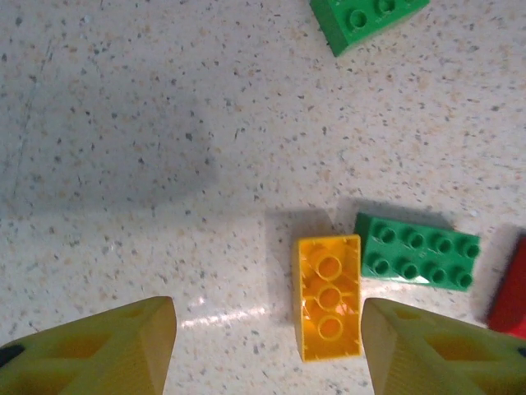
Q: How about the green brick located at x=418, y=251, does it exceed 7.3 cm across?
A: No
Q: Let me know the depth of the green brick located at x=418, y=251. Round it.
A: Approx. 17 cm
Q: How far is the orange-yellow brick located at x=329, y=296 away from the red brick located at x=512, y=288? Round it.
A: Approx. 12 cm
